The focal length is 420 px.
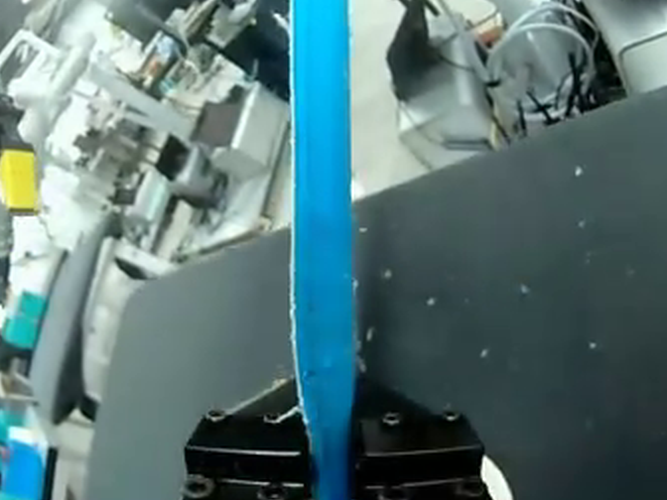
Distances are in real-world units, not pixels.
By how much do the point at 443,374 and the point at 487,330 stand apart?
0.101ft

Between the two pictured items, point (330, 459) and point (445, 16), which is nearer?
point (330, 459)

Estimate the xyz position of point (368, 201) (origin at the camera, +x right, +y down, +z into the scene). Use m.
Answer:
(0.024, -0.034, 0.293)

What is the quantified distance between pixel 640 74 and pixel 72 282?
1.834 m

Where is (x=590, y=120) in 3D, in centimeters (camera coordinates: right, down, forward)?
(13.7, -6.7, 18.6)

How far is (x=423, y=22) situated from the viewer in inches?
38.56

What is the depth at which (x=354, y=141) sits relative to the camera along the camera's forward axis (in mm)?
1684

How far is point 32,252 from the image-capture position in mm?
4133

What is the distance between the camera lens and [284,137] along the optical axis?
6.742ft

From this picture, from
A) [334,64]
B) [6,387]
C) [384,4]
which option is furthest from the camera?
[6,387]

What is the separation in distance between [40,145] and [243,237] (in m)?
1.023

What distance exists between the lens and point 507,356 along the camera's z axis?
177mm

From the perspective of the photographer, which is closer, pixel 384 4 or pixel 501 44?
pixel 501 44

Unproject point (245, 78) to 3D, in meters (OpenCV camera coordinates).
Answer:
(-0.467, -0.901, 2.052)

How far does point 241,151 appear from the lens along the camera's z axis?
6.089 ft

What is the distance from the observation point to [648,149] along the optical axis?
156mm

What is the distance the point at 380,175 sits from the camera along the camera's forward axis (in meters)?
1.476

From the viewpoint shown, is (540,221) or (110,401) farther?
(110,401)

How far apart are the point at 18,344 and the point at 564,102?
302.2 cm

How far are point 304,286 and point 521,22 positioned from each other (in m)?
0.903

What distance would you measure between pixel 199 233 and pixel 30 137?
1.260 meters

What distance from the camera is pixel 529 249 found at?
0.189 m

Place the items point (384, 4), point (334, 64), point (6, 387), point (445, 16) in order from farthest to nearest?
point (6, 387) > point (384, 4) > point (445, 16) > point (334, 64)
